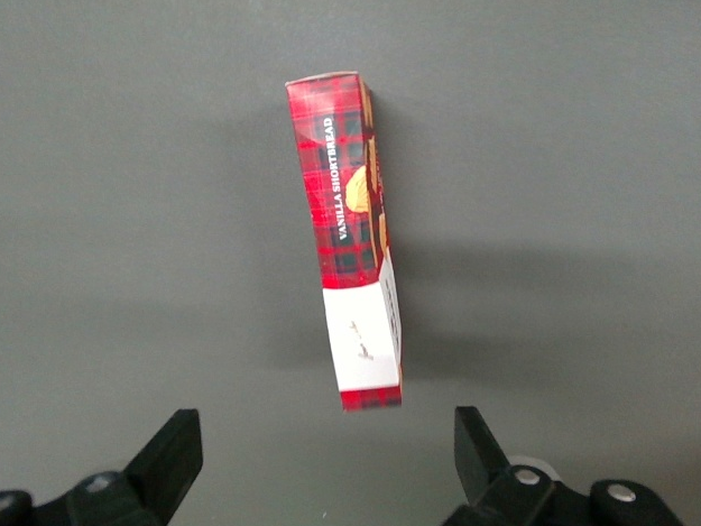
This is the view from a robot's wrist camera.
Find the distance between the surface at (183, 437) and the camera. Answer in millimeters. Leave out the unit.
133
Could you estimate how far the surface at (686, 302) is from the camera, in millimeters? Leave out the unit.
355
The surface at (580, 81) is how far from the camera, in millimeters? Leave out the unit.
317
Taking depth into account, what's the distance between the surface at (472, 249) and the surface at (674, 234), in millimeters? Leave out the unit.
159
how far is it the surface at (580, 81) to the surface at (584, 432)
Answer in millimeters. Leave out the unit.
305
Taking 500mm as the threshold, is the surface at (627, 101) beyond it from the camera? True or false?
False
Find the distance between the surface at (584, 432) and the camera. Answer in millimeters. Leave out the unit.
396
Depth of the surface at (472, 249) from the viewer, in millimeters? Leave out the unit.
358
